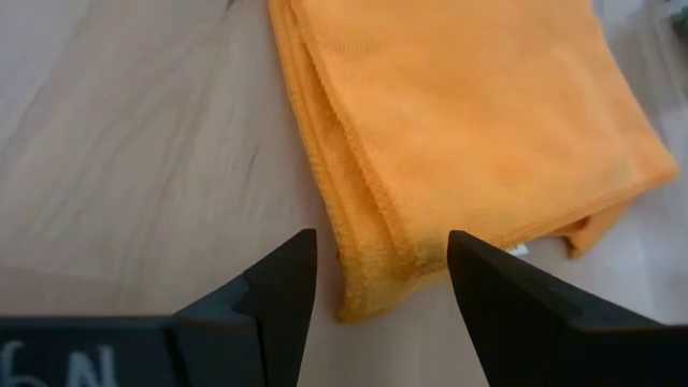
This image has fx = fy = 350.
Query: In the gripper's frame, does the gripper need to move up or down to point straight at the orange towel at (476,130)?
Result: up
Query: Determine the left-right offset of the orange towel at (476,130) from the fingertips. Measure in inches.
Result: 1.7 in right
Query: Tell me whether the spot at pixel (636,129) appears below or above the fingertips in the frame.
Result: above
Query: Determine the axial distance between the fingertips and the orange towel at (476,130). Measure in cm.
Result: 4.9 cm
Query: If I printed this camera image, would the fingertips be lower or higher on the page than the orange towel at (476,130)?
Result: lower
